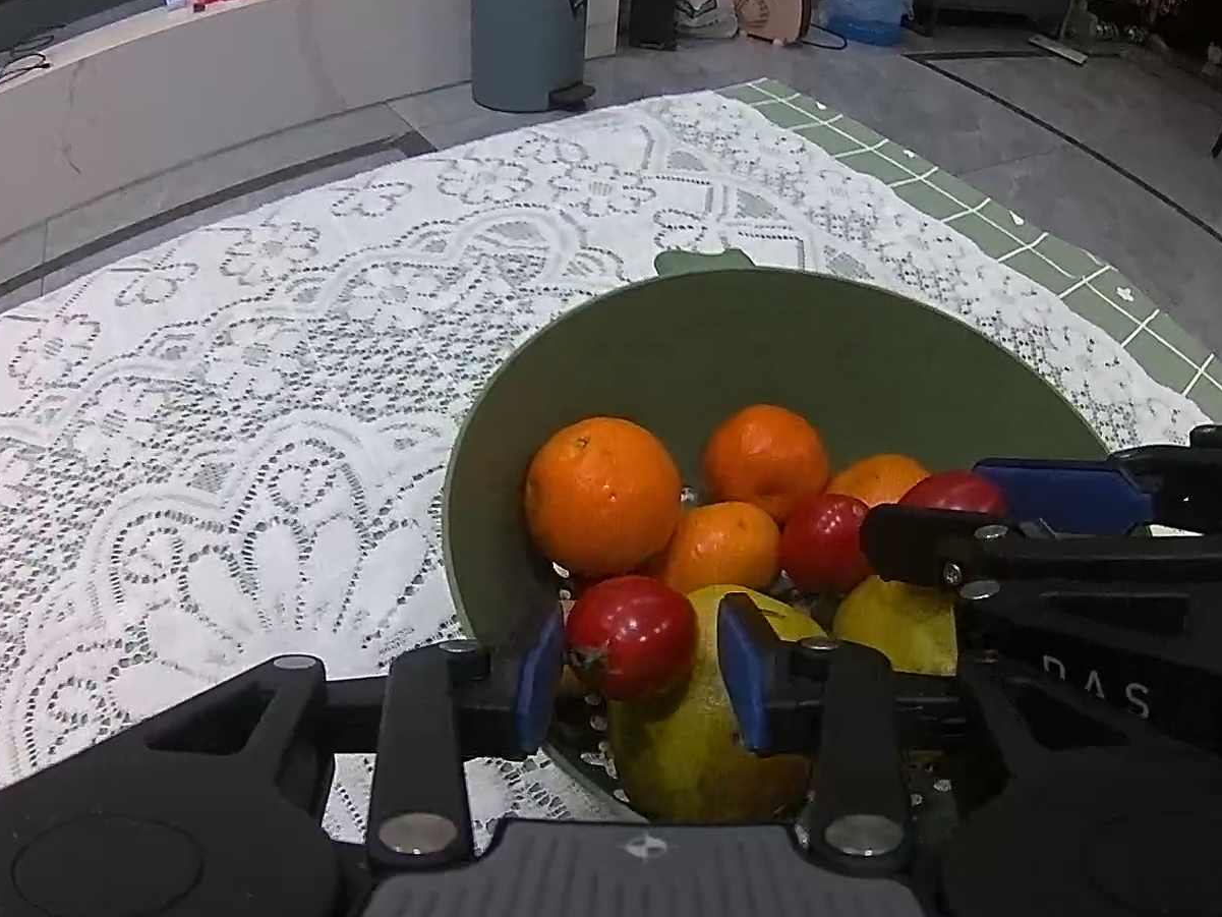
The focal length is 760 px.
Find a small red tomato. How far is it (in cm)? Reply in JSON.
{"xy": [631, 632], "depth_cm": 15.3}
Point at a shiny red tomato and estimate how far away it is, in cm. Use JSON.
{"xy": [953, 490], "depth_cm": 18.3}
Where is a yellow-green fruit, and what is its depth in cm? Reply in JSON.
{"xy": [682, 760], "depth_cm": 17.0}
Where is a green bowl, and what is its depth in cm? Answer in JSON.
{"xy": [671, 352], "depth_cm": 26.0}
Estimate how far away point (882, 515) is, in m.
0.174
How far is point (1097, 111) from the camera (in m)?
2.128
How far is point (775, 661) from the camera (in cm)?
11.2
